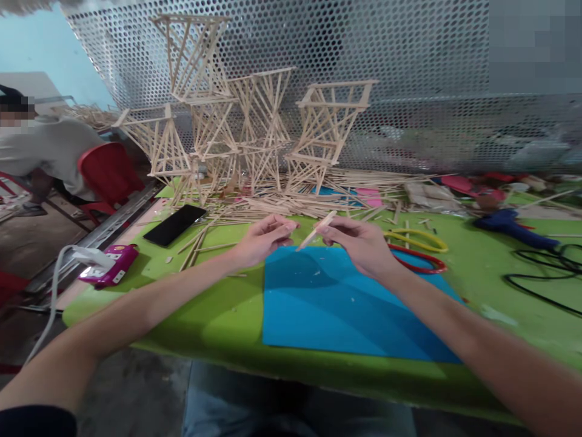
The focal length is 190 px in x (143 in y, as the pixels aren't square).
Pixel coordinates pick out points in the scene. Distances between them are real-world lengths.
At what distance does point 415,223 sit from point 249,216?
15.07 inches

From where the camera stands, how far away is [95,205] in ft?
3.488

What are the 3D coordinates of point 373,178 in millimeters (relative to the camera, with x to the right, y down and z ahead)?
(239, -160, 662)

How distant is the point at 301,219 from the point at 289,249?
11.8 cm

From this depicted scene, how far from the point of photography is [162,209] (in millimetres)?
474

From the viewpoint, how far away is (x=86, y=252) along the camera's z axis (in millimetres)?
240

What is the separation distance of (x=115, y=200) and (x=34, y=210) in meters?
0.663

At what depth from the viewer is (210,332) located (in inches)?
10.15

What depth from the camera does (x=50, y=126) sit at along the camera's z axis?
0.709 m

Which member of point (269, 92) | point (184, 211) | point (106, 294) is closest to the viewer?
point (106, 294)

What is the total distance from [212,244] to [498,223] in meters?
0.626

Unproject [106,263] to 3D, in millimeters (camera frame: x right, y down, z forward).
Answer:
(-326, 108, 271)

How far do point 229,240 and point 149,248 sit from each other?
7.14 inches

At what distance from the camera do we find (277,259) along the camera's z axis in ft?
1.238

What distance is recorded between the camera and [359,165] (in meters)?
0.691

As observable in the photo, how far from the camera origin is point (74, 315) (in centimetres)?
23.6

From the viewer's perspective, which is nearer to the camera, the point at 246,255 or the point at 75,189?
the point at 246,255

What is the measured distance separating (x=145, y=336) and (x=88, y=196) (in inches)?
52.89

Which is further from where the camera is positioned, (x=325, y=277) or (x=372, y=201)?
(x=372, y=201)

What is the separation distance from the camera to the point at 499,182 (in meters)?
0.722

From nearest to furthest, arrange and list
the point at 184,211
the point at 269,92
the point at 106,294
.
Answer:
the point at 106,294, the point at 269,92, the point at 184,211

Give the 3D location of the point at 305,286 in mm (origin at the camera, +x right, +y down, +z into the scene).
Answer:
(21, 156, 343)

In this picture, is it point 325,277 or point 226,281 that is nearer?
point 226,281
